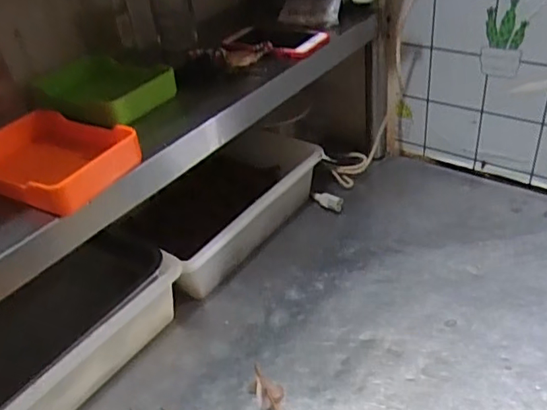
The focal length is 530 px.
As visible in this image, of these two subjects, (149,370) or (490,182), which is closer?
(149,370)

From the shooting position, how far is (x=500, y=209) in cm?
87.5

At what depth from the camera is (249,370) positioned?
2.243 ft

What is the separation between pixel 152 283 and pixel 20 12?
40.7cm

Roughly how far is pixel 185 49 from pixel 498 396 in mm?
660

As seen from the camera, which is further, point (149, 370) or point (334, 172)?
point (334, 172)

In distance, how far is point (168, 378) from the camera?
69.5 cm

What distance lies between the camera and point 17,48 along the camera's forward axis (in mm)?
741

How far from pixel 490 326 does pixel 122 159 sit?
0.52m

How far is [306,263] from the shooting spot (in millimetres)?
821

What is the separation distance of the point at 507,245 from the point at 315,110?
0.41 metres

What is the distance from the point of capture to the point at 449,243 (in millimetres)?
830

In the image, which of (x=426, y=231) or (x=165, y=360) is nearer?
(x=165, y=360)

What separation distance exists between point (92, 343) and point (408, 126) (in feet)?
2.25

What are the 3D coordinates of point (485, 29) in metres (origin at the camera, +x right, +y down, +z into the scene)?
(0.333, -0.275, 0.827)

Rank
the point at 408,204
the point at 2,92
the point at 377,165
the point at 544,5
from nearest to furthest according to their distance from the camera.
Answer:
the point at 2,92 < the point at 544,5 < the point at 408,204 < the point at 377,165

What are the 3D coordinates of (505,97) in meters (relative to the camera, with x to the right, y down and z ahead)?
(0.382, -0.177, 0.866)

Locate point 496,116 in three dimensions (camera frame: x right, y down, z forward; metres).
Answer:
(0.380, -0.151, 0.898)

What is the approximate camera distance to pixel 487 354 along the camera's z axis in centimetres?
66.7

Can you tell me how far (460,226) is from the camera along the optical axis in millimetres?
859

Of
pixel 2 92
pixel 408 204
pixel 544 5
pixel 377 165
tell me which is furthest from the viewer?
pixel 377 165

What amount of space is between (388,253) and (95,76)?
0.52 metres

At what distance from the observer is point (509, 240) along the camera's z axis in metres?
0.82
